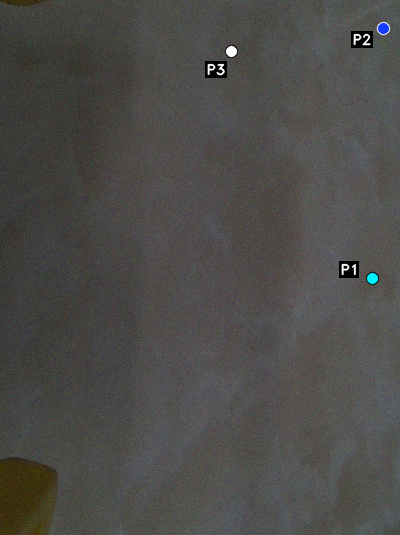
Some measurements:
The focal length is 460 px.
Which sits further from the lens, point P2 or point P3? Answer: point P2
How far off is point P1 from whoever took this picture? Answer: 10.0 in
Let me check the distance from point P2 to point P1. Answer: 5.8 in
